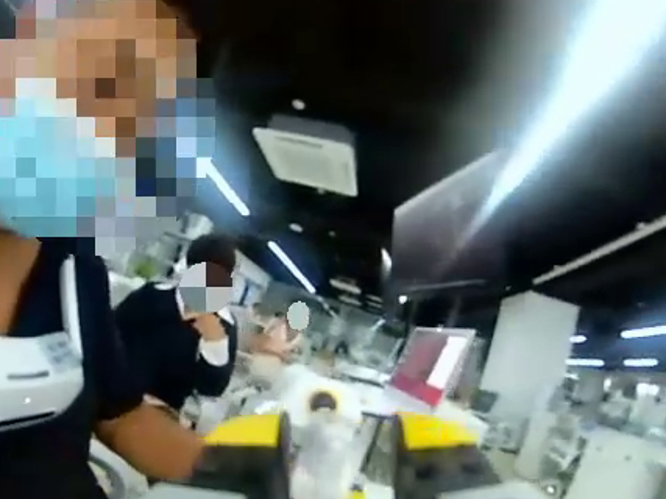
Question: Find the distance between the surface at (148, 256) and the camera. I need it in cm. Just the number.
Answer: 468.7

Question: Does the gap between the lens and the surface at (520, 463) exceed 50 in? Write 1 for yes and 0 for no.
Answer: 1

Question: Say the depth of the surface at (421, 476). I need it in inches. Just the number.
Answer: 2.5

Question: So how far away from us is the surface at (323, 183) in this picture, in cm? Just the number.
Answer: 343.3

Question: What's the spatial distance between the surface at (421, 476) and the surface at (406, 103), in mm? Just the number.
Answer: 2440

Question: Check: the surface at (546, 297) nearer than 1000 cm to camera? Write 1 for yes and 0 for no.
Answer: 1

